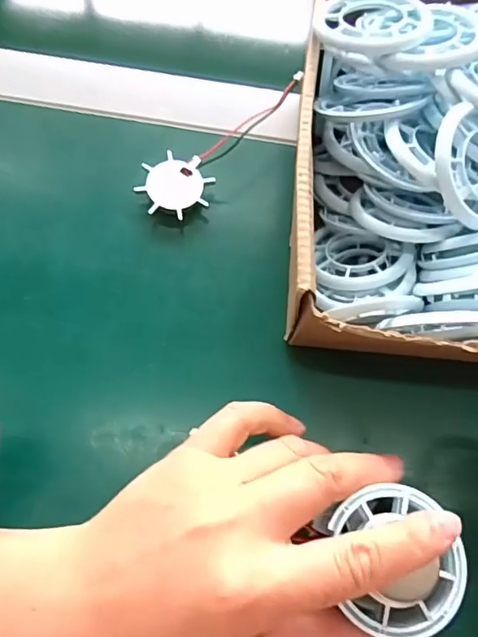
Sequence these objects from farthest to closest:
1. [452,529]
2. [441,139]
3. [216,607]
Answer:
[441,139]
[452,529]
[216,607]

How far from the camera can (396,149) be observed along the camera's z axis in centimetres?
23.2

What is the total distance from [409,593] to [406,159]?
0.182 m

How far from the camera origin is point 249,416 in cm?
22.3

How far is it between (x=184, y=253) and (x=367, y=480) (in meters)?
0.165

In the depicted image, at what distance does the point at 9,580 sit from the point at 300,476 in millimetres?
116

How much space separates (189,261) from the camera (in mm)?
300

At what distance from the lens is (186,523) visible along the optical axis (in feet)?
0.598

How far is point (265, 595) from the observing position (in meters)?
0.166

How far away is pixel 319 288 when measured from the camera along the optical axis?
261mm

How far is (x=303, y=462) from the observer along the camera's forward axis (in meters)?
0.200

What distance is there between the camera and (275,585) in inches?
6.56

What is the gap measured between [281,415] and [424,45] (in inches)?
7.29

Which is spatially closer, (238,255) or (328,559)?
(328,559)

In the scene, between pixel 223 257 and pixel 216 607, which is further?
pixel 223 257

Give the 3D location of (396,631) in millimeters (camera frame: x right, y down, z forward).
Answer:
(59, 118, 190)

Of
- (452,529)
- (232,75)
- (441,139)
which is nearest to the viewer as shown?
(452,529)

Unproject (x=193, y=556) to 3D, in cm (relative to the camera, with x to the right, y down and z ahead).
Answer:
(-1.5, 8.2, 17.3)

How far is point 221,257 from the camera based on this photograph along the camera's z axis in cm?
30.9

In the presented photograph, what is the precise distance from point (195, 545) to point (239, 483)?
0.029 meters

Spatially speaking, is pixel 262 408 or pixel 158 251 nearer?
pixel 262 408

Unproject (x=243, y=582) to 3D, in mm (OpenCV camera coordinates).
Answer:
(1, 87, 166)
